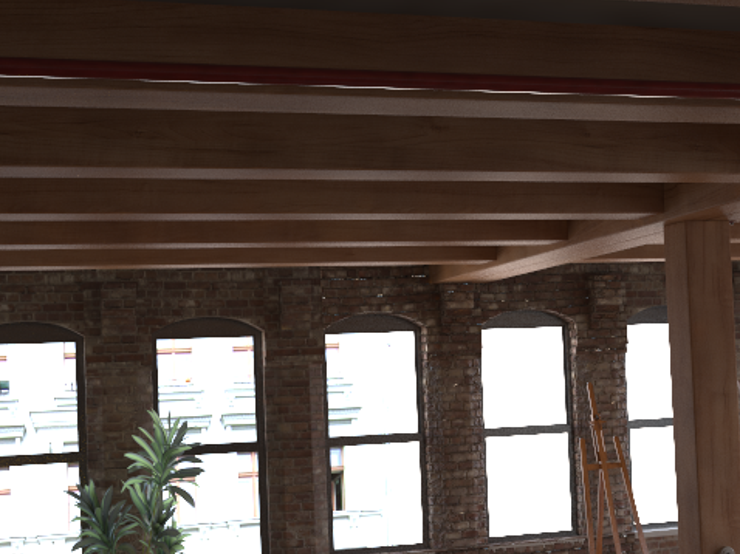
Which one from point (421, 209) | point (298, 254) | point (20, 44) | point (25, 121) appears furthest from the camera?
point (298, 254)

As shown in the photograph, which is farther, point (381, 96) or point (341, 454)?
point (341, 454)

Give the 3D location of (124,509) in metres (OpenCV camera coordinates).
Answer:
(-1.89, 1.82, 10.87)

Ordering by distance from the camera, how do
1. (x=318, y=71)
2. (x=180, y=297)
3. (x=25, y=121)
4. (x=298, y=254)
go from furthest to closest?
(x=180, y=297), (x=298, y=254), (x=25, y=121), (x=318, y=71)

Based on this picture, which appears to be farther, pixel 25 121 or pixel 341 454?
pixel 341 454

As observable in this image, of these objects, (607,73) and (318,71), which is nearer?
(318,71)

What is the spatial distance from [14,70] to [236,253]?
669cm

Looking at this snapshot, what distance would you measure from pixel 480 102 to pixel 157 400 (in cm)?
796

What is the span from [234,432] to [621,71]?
808cm

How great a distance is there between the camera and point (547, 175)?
617 cm

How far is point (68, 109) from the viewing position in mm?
5582

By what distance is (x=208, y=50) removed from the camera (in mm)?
4242

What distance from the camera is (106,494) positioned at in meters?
10.8

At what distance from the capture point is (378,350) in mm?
12498

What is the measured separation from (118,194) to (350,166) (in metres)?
1.69

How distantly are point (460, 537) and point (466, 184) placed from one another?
5630mm

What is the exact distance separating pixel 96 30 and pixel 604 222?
5.03m

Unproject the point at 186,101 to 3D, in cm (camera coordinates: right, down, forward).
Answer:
(-56, -54, 437)

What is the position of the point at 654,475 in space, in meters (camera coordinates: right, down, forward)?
(2.75, 1.93, 13.04)

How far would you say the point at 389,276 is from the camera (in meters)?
12.3

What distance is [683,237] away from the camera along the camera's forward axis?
7.84 meters

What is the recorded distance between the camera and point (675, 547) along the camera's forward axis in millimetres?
12865

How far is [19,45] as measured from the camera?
4.11m
